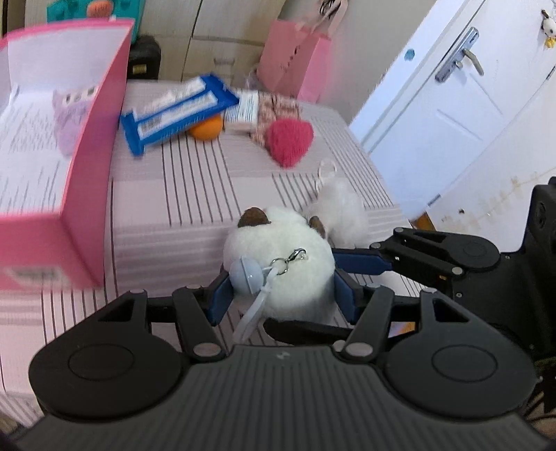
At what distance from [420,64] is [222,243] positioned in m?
0.679

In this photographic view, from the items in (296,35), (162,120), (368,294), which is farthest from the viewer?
(296,35)

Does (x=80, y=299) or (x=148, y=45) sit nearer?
(x=80, y=299)

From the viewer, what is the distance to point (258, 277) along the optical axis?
4.91 inches

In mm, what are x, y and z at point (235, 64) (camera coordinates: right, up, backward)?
(-213, 690, -1040)

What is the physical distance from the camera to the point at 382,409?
0.038 metres

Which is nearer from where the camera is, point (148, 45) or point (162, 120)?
point (162, 120)

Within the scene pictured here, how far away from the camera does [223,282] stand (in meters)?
0.118

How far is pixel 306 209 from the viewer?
0.283 meters

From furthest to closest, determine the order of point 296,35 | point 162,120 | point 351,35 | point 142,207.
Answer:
1. point 296,35
2. point 351,35
3. point 162,120
4. point 142,207

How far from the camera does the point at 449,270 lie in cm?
13.1

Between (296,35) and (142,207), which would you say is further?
(296,35)

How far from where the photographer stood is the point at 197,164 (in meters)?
0.276

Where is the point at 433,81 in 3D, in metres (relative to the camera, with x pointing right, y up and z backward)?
(0.449, 0.394, -0.594)

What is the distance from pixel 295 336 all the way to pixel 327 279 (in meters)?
0.035

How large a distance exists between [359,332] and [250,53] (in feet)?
4.047

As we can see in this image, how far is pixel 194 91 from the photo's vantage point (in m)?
0.268

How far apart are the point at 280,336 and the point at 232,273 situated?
0.139 ft

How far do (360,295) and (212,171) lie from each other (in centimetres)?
22.1

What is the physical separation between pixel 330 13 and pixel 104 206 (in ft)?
2.688

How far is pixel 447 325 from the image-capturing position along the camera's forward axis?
0.061 m

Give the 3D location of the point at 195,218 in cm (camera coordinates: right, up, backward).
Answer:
(-8.2, -0.4, -23.8)

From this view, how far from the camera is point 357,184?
37.7 cm
